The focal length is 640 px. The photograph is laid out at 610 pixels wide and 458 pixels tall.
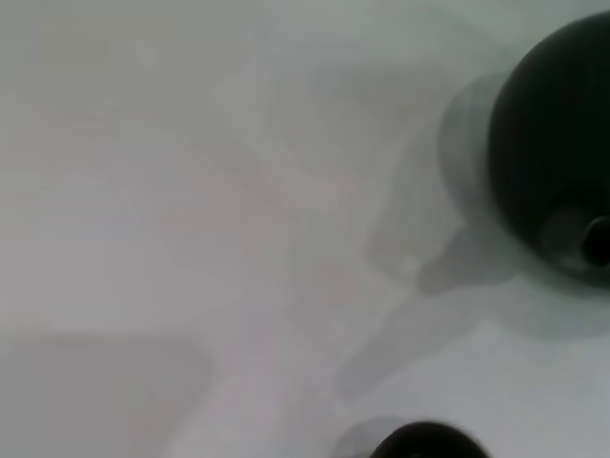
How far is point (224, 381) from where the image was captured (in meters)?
0.245

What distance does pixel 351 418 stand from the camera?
24.9cm

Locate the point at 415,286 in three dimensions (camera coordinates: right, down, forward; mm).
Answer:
(49, 25, 284)

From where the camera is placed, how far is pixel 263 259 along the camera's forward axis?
274 mm

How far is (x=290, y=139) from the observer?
1.011 feet

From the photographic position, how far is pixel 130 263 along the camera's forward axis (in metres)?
0.261

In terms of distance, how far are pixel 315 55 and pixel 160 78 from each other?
8.3cm

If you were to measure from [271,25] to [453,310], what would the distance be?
0.178 metres

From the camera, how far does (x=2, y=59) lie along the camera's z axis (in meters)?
0.302

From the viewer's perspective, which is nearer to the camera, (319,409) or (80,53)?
(319,409)

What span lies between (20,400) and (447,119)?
0.777 ft

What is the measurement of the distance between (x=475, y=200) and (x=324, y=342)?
0.110 metres

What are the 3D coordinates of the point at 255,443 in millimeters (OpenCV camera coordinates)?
(-18, 79, 237)

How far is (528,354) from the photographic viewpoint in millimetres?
281

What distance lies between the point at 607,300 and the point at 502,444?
9.4 cm

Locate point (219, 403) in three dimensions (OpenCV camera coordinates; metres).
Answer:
(-0.032, 0.066, 0.241)

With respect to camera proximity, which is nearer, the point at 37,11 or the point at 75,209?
the point at 75,209

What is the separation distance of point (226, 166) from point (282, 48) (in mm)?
83

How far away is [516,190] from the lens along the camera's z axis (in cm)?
27.7

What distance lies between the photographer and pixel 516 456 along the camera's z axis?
0.258m

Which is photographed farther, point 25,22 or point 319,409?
point 25,22
